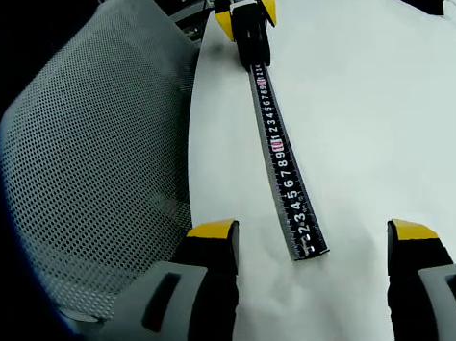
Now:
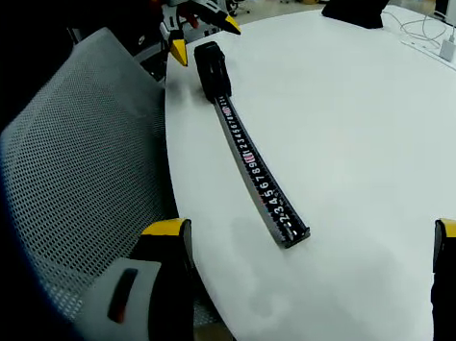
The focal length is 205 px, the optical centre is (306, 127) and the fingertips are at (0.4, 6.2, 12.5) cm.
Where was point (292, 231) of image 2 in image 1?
[309, 246]
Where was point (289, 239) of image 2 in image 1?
[303, 255]
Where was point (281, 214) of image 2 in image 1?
[301, 223]
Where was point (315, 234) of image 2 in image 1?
[334, 252]
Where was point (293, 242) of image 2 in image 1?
[307, 257]
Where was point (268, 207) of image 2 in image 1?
[288, 213]
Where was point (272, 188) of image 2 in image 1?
[297, 190]
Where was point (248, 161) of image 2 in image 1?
[276, 150]
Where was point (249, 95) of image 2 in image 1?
[288, 68]
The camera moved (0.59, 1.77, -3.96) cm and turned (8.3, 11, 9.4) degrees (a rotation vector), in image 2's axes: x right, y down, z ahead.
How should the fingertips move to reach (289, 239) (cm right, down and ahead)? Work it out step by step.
Same point in image 1: (303, 255)
Lens distortion: too large to triangulate
Estimated depth ≈ 14.7 cm
Right of the camera ≈ -1.4 cm
Down from the camera ≈ 9.0 cm
Offset = (right, down, depth) − fingertips = (-1.4, 9.0, 14.7) − (0.4, 6.2, 12.5) = (-1.8, 2.8, 2.2) cm
Would closing now pinch that exact spot? no
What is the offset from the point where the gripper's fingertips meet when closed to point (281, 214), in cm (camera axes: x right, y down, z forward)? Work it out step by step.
Same point in image 1: (301, 223)
Lens distortion: small
With the camera's turn undone = (301, 223) rotated by (-8.3, -11, -9.4) degrees = (279, 267)
Disparity in y = 267 − 214 = 53 px
Pixels from centre = 267 − 127 = 140 px
Depth = (focal length × move down − pixels from centre × move ahead) ÷ disparity = (205 × 1.77 − 140 × (-3.96)) ÷ 53 = (362.85 − (-554.4)) ÷ 53 = 917.25 ÷ 53 = 17.3 cm
Right of the camera ≈ -2.3 cm
Down from the camera ≈ 7.9 cm
Offset = (right, down, depth) − fingertips = (-2.3, 7.9, 17.3) − (0.4, 6.2, 12.5) = (-2.7, 1.7, 4.8) cm
Would closing now pinch that exact spot? no
